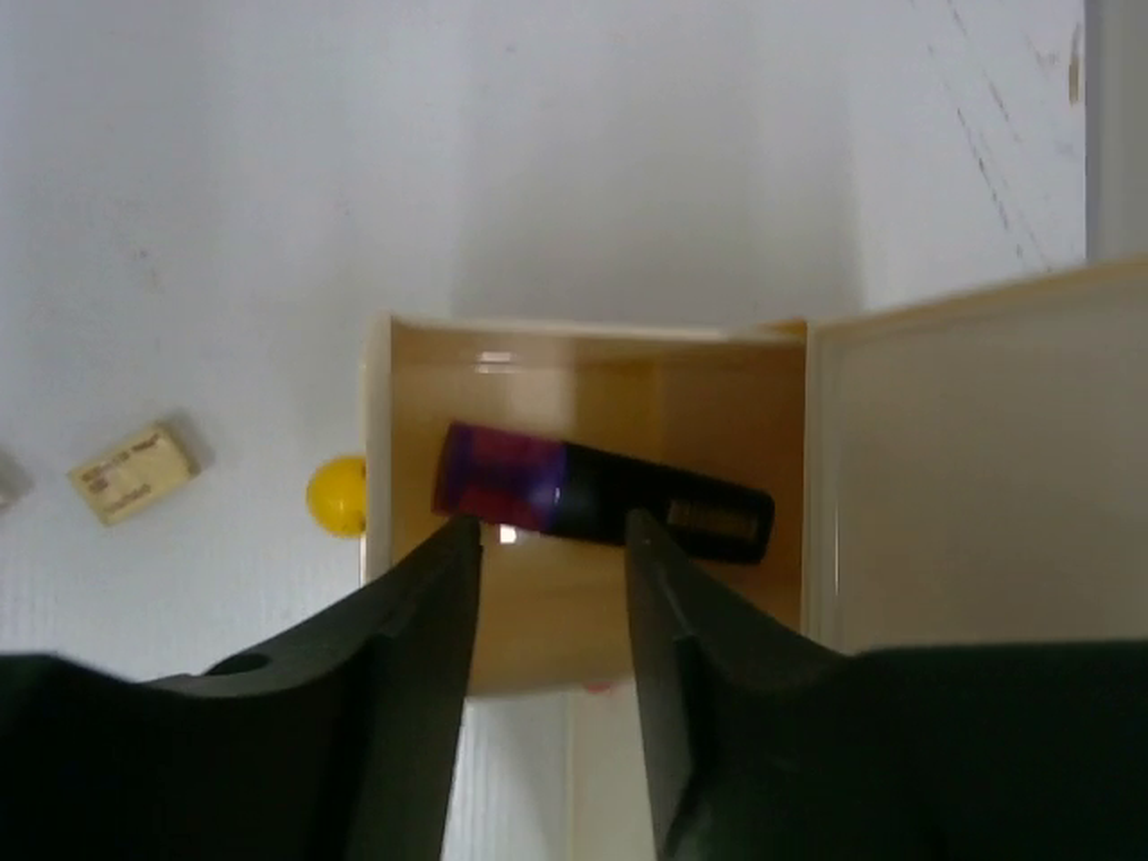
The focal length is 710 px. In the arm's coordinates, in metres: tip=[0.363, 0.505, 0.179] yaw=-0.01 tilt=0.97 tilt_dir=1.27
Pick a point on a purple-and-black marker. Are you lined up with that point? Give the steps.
Purple-and-black marker: pixel (601, 497)
Spot straight below the gripper: (494, 513)
Gap right in the picture ~ 0.031 m
Gap up in the picture ~ 0.003 m
Picture right, in the arm's axes = (cos(yaw), sin(yaw)) = (cos(-0.01), sin(-0.01)) = (1.000, -0.010)
Picture up, in the arm's axes = (-sin(yaw), cos(yaw)) = (0.010, 1.000)
Move = gap right * picture right + gap up * picture up = 0.031 * (1.000, -0.010) + 0.003 * (0.010, 1.000) = (0.031, 0.003) m
Target = tip + move = (0.363, 0.505) + (0.031, 0.003) = (0.394, 0.508) m
Length of the move = sqrt(0.031**2 + 0.003**2) = 0.031 m
Lined up (within 0.02 m)? 0.031 >= 0.02, so no
